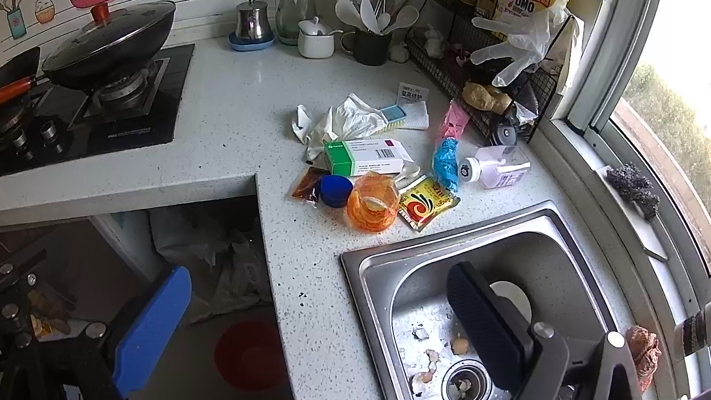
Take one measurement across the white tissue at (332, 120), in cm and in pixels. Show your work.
Actual size ≈ 12.6 cm
Edge pixels: (297, 136), (369, 105)
Size in pixels = sqrt((369 - 297)^2 + (136 - 105)^2) = 78 px
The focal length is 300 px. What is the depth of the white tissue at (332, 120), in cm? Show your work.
Distance = focal length * actual size / size in pixels = 300 * 12.6 / 78 = 48.5 cm
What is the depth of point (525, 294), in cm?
43.7
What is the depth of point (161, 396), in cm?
73.9
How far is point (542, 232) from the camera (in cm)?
39.0
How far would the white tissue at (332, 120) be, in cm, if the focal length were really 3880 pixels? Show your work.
Distance = focal length * actual size / size in pixels = 3880 * 12.6 / 78 = 626.8 cm
